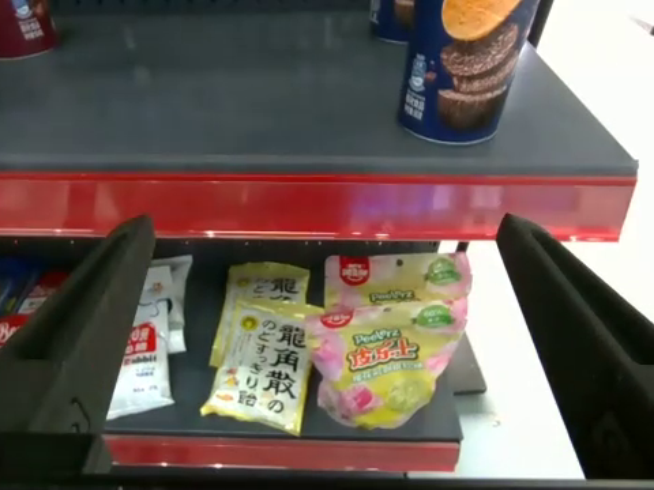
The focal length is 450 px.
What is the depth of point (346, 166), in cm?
26.3
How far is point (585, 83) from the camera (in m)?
2.34
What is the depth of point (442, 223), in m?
0.27
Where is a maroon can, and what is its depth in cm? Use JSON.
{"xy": [12, 25], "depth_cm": 39.1}
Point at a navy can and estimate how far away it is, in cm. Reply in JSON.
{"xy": [470, 33], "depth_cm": 23.5}
